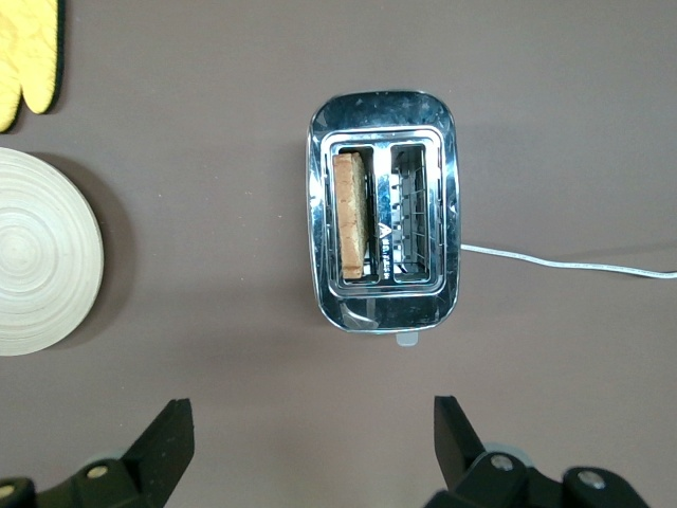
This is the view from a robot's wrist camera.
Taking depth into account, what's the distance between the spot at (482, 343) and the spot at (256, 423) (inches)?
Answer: The 3D distance between the spot at (482, 343) and the spot at (256, 423) comes to 14 inches.
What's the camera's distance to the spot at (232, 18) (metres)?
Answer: Looking through the camera, the spot at (232, 18) is about 0.57 metres away.
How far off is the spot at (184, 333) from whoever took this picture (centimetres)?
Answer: The range from the camera to the spot at (184, 333) is 62 centimetres.
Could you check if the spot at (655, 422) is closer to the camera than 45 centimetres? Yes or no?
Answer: No.
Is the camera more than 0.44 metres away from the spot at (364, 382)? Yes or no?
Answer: Yes.
